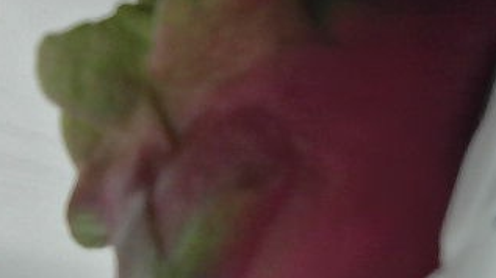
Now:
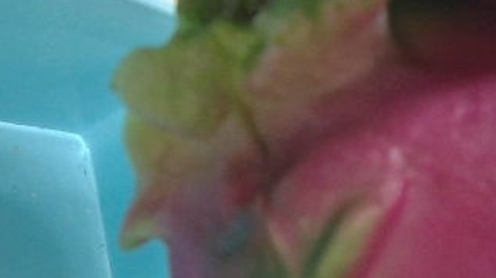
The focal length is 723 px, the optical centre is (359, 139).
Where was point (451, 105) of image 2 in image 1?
moved
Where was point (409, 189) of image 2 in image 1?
moved
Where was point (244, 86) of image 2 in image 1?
moved
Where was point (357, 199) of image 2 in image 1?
moved
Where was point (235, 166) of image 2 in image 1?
moved
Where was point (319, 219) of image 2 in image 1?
moved
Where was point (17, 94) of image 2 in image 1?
out of view
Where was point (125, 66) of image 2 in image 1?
moved
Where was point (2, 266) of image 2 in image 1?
out of view
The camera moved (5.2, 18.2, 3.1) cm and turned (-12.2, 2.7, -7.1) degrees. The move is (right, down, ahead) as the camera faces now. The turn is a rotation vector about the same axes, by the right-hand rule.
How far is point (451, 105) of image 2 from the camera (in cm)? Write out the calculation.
Match in image 1: it moved, so can't triangulate
Estimated depth ≈ 9.0 cm
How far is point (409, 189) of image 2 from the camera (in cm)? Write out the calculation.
Match in image 1: it moved, so can't triangulate
Estimated depth ≈ 8.8 cm
